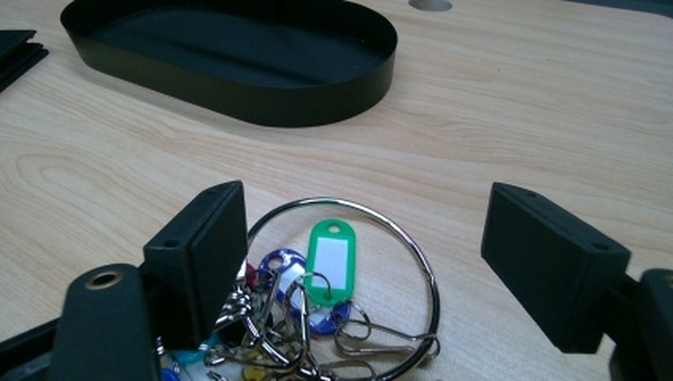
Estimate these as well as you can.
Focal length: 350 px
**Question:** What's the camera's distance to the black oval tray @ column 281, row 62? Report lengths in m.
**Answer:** 0.289 m.

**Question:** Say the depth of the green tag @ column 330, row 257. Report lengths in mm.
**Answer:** 154 mm.

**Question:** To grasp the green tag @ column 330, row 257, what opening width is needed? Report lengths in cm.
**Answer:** 2.1 cm.

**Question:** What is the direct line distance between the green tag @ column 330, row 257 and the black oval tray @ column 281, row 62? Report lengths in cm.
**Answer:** 19.7 cm.

